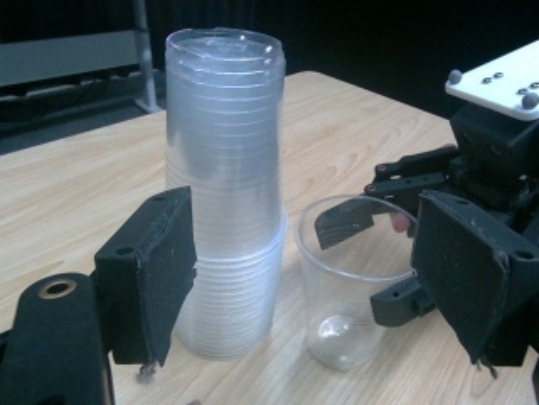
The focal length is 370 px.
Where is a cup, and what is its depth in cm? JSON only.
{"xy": [354, 248], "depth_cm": 23.7}
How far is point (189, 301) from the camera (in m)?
0.21
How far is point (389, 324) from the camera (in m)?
0.18
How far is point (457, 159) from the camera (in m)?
0.23
